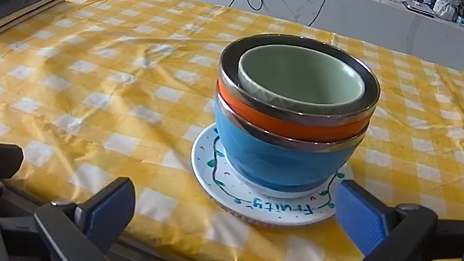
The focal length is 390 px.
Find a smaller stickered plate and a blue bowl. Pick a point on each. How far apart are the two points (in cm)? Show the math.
Smaller stickered plate: pixel (246, 200), depth ≈ 31.3 cm
Blue bowl: pixel (269, 165), depth ≈ 28.5 cm
Difference in the image plane ≈ 3.9 cm
Depth difference = 31.3 - 28.5 = 2.8 cm
Total distance = √(difference in the image plane² + depth difference²) = √(3.9² + 2.8²) = 4.8 cm
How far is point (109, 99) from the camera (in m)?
0.435
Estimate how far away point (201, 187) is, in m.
0.328
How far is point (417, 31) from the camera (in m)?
1.698
